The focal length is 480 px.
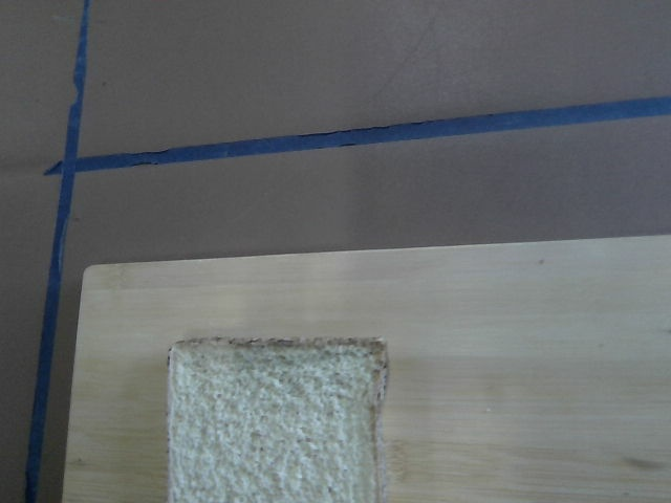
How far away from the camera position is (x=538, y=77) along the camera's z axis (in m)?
0.268

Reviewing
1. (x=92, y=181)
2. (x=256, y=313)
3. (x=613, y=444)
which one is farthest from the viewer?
(x=92, y=181)

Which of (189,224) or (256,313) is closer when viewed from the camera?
(256,313)

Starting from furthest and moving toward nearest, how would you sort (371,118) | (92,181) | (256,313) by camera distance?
(92,181)
(371,118)
(256,313)

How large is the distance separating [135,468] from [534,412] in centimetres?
20.6

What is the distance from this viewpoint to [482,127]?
0.269 metres

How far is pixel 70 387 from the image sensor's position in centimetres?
29.3

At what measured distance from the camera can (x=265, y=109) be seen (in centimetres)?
30.3

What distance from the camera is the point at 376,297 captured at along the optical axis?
25.0 centimetres

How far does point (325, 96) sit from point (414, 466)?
211mm

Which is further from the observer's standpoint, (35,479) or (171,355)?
(35,479)

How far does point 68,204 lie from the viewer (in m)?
0.322

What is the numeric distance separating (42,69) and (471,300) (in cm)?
34.2

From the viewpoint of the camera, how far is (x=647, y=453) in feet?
0.681

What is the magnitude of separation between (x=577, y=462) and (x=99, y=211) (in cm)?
30.4

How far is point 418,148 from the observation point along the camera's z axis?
274 mm

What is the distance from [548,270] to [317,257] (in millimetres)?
117

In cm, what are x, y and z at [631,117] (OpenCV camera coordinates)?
(15.4, -6.9, 25.2)

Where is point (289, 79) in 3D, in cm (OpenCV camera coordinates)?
(-2.9, -10.7, 30.4)

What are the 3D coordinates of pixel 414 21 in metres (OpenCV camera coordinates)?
(0.047, -0.138, 0.293)

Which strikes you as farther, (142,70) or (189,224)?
(142,70)

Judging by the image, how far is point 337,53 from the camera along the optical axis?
0.300 meters

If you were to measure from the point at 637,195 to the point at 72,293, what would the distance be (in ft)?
1.081
